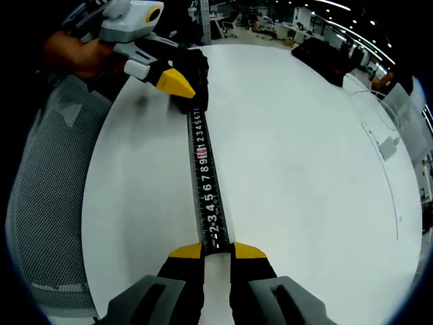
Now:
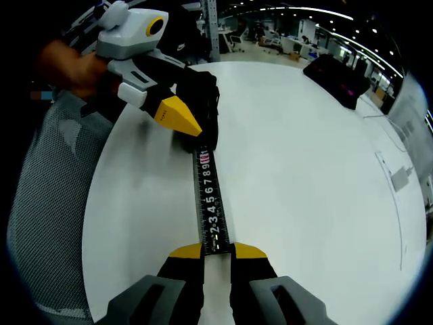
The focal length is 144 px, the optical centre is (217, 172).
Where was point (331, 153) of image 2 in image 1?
[313, 118]
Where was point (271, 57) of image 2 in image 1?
[264, 42]
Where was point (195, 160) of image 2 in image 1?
[189, 119]
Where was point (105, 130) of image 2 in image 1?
[105, 108]
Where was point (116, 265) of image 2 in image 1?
[115, 223]
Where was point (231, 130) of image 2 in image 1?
[220, 98]
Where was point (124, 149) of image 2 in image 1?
[124, 121]
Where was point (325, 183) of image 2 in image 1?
[308, 141]
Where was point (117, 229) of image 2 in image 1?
[117, 188]
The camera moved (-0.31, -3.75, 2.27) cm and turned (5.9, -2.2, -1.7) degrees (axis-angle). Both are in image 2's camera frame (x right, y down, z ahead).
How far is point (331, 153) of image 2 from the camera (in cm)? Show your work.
Same point in image 1: (313, 118)
Lens distortion: too large to triangulate
Depth ≈ 17.2 cm
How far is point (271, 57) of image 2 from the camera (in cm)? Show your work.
Same point in image 1: (264, 42)
Lens distortion: too large to triangulate
Depth ≈ 225.7 cm
